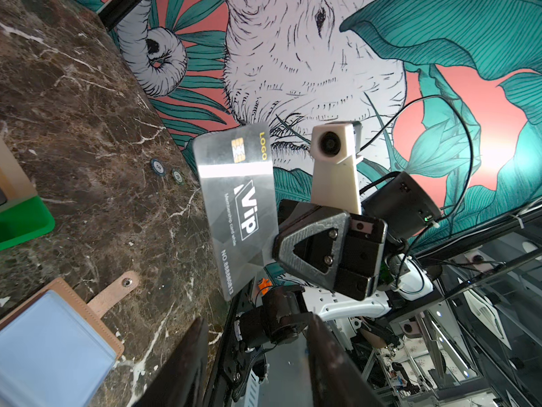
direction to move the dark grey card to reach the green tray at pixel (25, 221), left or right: left
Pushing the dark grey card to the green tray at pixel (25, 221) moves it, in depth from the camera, farther
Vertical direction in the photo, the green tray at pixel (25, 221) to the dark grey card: up.
